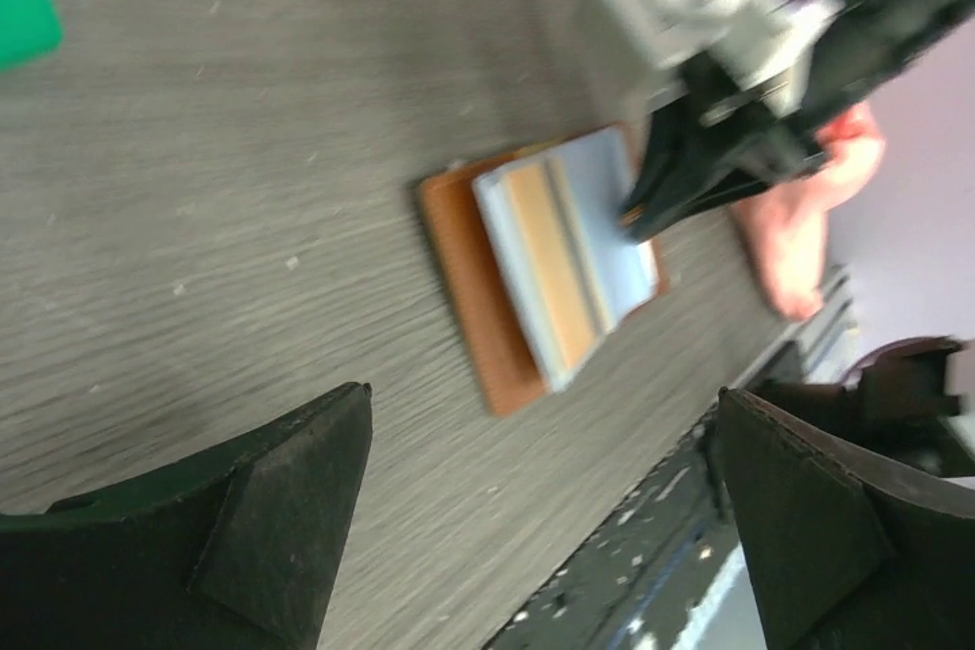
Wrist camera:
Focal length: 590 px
In this image, how far are the gripper's fingertips from the brown leather cover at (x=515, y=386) (meters)?
approximately 0.108 metres
